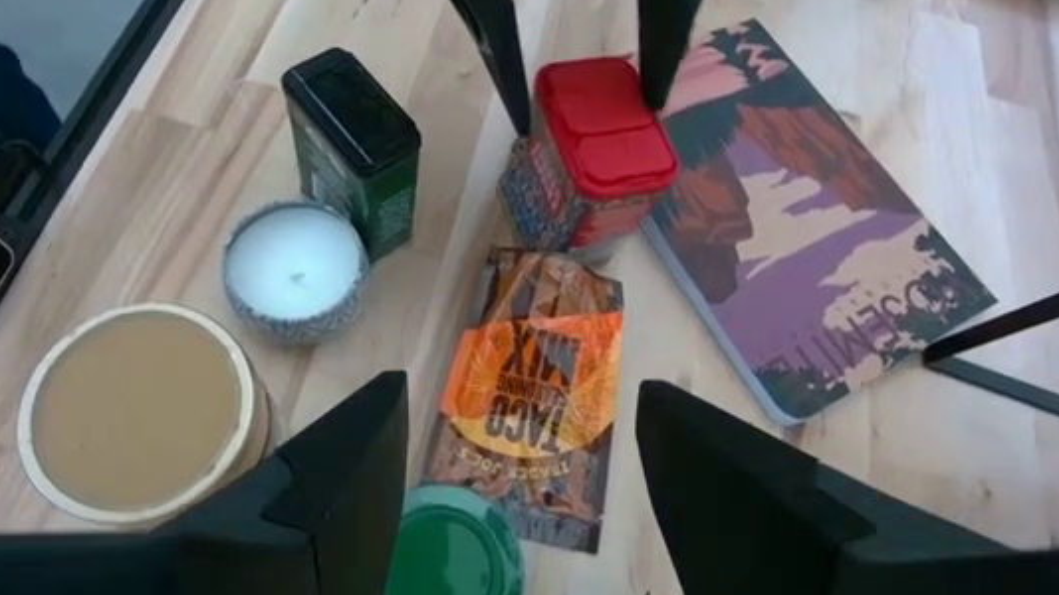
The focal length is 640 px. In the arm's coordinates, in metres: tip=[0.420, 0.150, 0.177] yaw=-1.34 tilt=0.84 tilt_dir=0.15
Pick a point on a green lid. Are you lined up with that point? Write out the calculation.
Green lid: at (449, 572)
Spot straight below the gripper: (480, 486)
Gap right in the image ≈ -0.009 m
Gap up in the image ≈ -0.021 m
Image right, in the arm's axes = (cos(yaw), sin(yaw)) = (cos(-1.34), sin(-1.34)) = (0.229, -0.973)
Image up, in the arm's axes = (-sin(yaw), cos(yaw)) = (0.973, 0.229)
Move = gap right * image right + gap up * image up = -0.009 * (0.229, -0.973) + (-0.021) * (0.973, 0.229) = (-0.022, 0.004) m
New position = tip + move = (0.420, 0.150) + (-0.022, 0.004) = (0.398, 0.154) m
Distance to move = sqrt((-0.022)^2 + 0.004^2) = 0.022 m
Lined up (within 0.02 m)? 0.022 >= 0.02, so no
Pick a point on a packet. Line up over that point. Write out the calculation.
Packet: at (536, 389)
Spot straight below the gripper: (480, 486)
Gap right in the image ≈ 0.036 m
Gap up in the image ≈ 0.060 m
Image right, in the arm's axes = (cos(yaw), sin(yaw)) = (cos(-1.34), sin(-1.34)) = (0.229, -0.973)
Image up, in the arm's axes = (-sin(yaw), cos(yaw)) = (0.973, 0.229)
Move = gap right * image right + gap up * image up = 0.036 * (0.229, -0.973) + 0.060 * (0.973, 0.229) = (0.067, -0.021) m
New position = tip + move = (0.420, 0.150) + (0.067, -0.021) = (0.487, 0.129) m
Distance to move = sqrt(0.067^2 + (-0.021)^2) = 0.070 m
Lined up before moving (within 0.02 m)? 0.070 >= 0.02, so no
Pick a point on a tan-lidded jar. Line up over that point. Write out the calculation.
Tan-lidded jar: at (137, 419)
Spot straight below the gripper: (480, 486)
Gap right in the image ≈ -0.091 m
Gap up in the image ≈ 0.014 m
Image right, in the arm's axes = (cos(yaw), sin(yaw)) = (cos(-1.34), sin(-1.34)) = (0.229, -0.973)
Image up, in the arm's axes = (-sin(yaw), cos(yaw)) = (0.973, 0.229)
Move = gap right * image right + gap up * image up = -0.091 * (0.229, -0.973) + 0.014 * (0.973, 0.229) = (-0.007, 0.092) m
New position = tip + move = (0.420, 0.150) + (-0.007, 0.092) = (0.413, 0.242) m
Distance to move = sqrt((-0.007)^2 + 0.092^2) = 0.092 m
Lined up before moving (within 0.02 m)? 0.092 >= 0.02, so no
